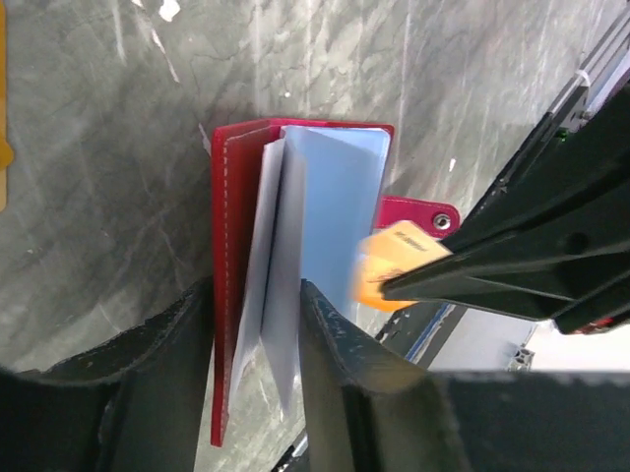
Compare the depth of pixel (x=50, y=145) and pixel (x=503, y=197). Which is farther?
pixel (x=503, y=197)
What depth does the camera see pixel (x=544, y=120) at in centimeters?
46.2
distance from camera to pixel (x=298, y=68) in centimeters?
17.7
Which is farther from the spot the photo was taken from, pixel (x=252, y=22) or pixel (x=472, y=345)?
pixel (x=472, y=345)
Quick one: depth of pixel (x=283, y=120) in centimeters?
17.3
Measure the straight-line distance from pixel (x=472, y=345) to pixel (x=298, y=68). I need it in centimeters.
46.3
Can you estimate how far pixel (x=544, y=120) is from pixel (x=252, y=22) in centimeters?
40.6
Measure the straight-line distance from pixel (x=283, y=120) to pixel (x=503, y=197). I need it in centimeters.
9.7
